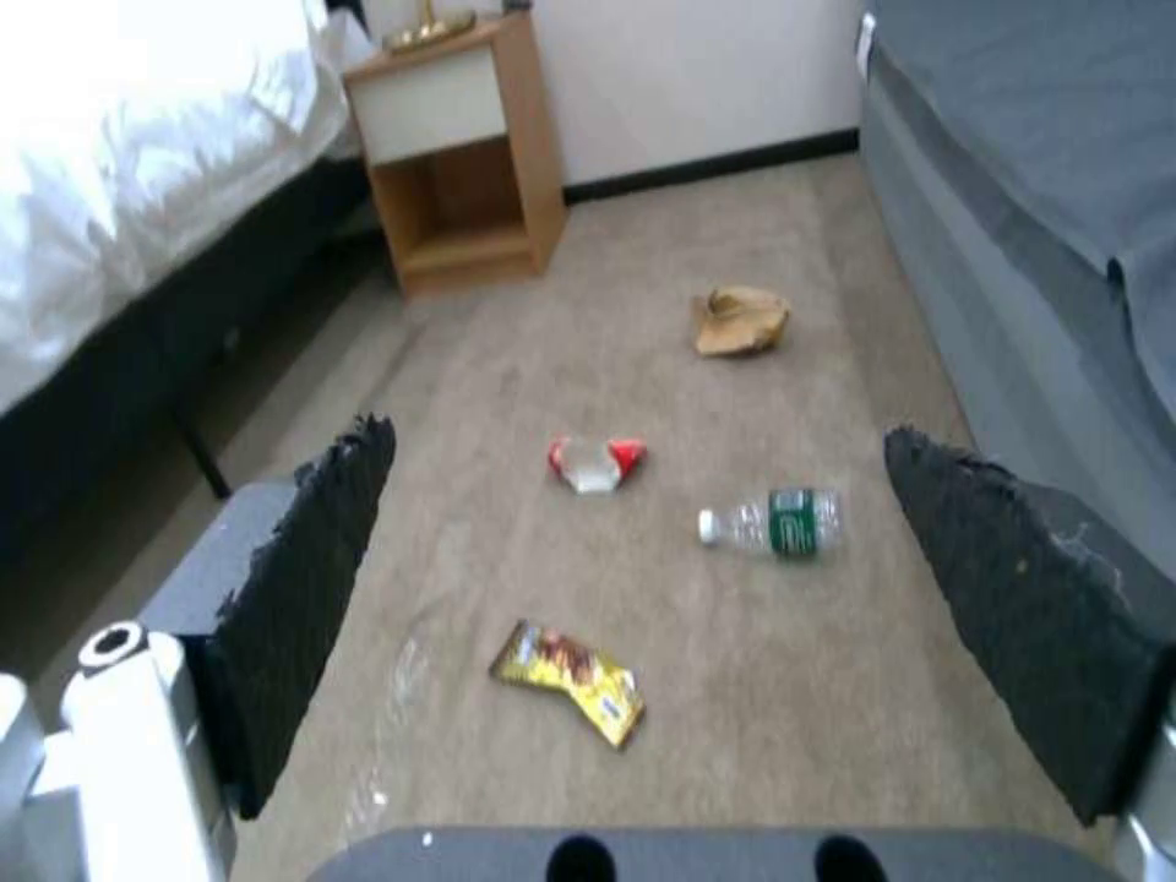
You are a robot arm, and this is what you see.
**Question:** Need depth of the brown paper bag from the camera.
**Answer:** The depth of the brown paper bag is 1086 millimeters.

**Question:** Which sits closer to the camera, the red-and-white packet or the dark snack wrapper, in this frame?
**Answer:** Of the red-and-white packet and the dark snack wrapper, nearest the camera position is the dark snack wrapper.

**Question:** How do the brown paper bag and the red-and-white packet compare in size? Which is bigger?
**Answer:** The larger object between the brown paper bag and the red-and-white packet turns out to be the brown paper bag.

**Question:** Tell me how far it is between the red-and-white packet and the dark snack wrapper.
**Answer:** The Euclidean distance from the red-and-white packet to the dark snack wrapper measures 297 millimeters.

